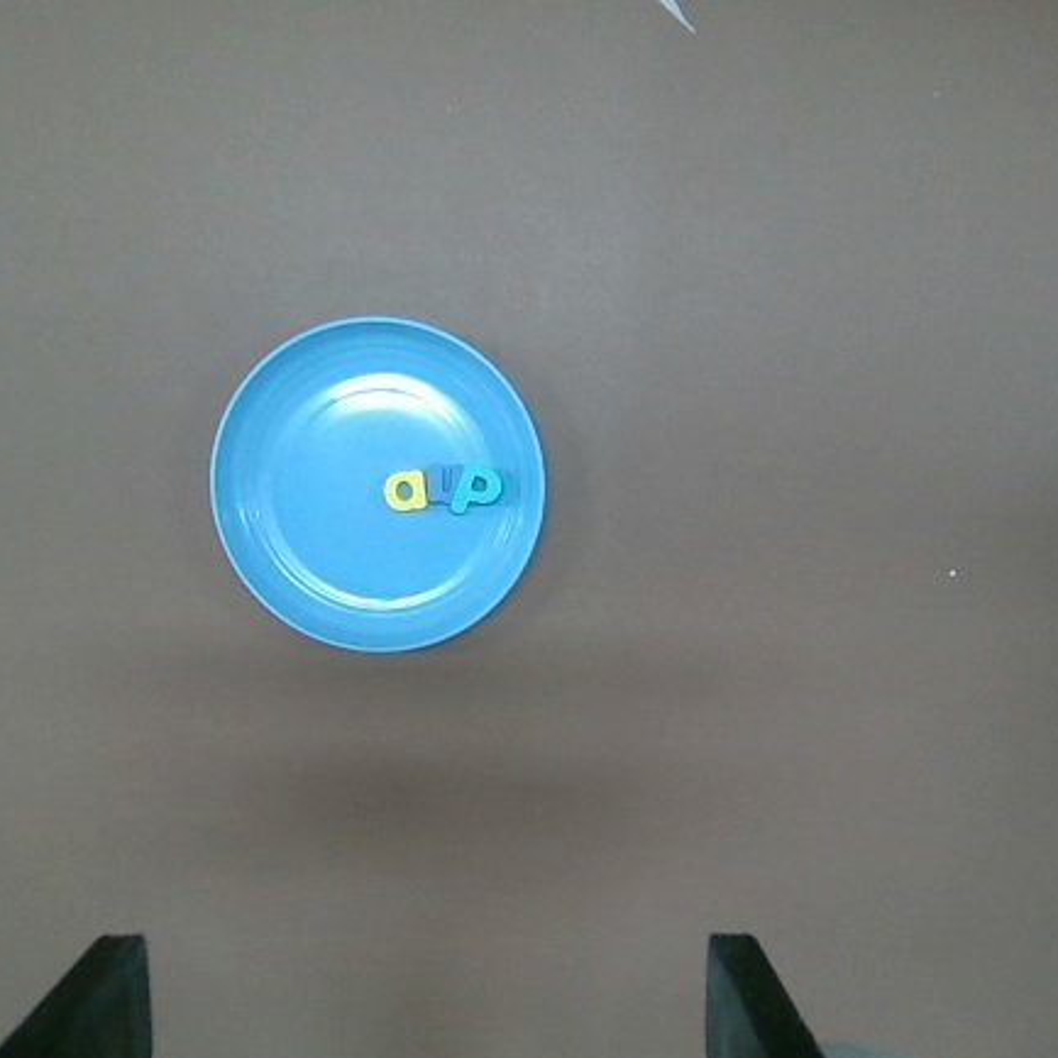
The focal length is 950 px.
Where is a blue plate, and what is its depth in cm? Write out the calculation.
Pixel: (311, 553)
Edge pixels: (211, 486), (546, 486)
Apparent size = 546 - 211 = 335 px
Actual size ≈ 19.8 cm
Distance = focal length * actual size / apparent size = 950 * 19.8 / 335 = 56.1 cm
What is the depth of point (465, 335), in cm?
56.9
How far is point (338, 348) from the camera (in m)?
0.556
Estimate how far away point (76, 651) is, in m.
0.596
